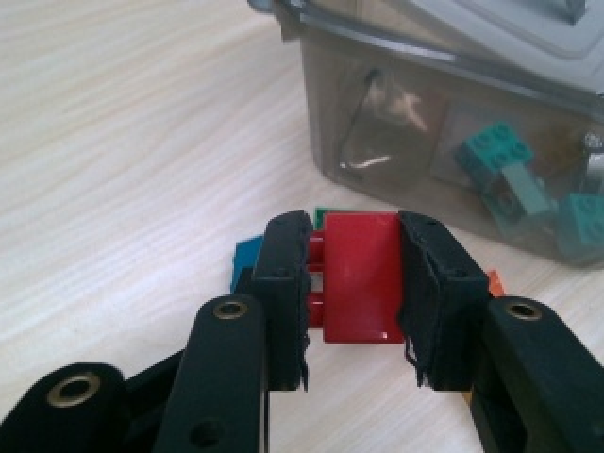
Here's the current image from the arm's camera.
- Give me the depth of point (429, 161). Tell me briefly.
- Somewhere near 200 millimeters.
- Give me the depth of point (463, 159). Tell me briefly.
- Somewhere near 187 millimeters.
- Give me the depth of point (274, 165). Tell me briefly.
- Somewhere near 272 millimeters.
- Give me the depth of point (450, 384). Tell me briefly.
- Somewhere near 80 millimeters.
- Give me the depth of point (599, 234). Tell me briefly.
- Somewhere near 198 millimeters.
